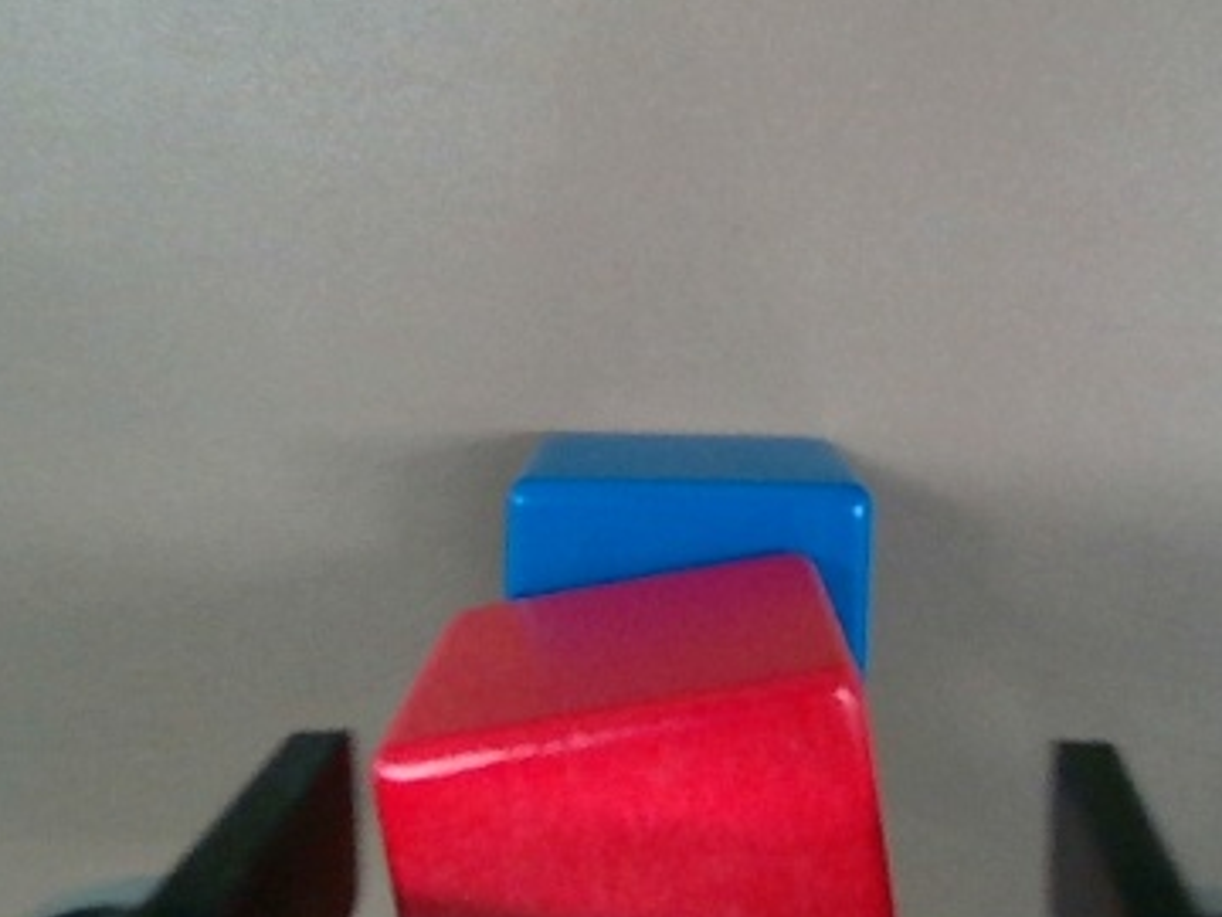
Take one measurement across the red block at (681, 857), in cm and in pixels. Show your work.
Actual size ≈ 4.8 cm
Edges: (399, 897), (879, 830)
Size in the image = √((879 − 399)² + (897 − 830)²) = 485 px
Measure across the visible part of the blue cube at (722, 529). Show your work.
Actual size ≈ 5.1 cm
Edges: (509, 487), (875, 560)
Size in the image = √((875 − 509)² + (560 − 487)²) = 373 px
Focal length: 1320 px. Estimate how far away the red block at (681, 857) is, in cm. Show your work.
Depth = focal length × actual size ÷ size in the image = 1320 × 4.8 ÷ 485 = 13.1 cm
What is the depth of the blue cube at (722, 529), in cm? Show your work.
Depth = focal length × actual size ÷ size in the image = 1320 × 5.1 ÷ 373 = 18.0 cm
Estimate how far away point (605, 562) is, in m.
0.18
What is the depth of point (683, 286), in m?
0.22
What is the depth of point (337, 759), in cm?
14.6
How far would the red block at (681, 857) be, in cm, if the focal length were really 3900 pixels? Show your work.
Depth = focal length × actual size ÷ size in the image = 3900 × 4.8 ÷ 485 = 38.6 cm
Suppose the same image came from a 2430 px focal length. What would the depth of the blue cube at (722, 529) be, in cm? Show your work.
Depth = focal length × actual size ÷ size in the image = 2430 × 5.1 ÷ 373 = 33.2 cm
